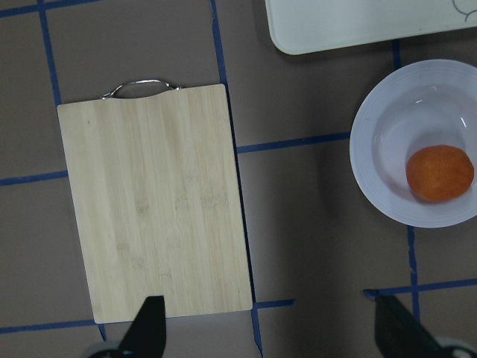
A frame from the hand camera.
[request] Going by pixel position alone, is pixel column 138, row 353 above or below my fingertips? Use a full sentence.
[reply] Pixel column 138, row 353 appears below the fingertips in the image.
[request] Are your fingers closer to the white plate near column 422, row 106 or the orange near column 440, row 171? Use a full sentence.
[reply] Between the white plate near column 422, row 106 and the orange near column 440, row 171, the closer to the fingers is the orange.
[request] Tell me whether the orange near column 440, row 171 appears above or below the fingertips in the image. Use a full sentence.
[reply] The orange near column 440, row 171 appears above the fingertips in the image.
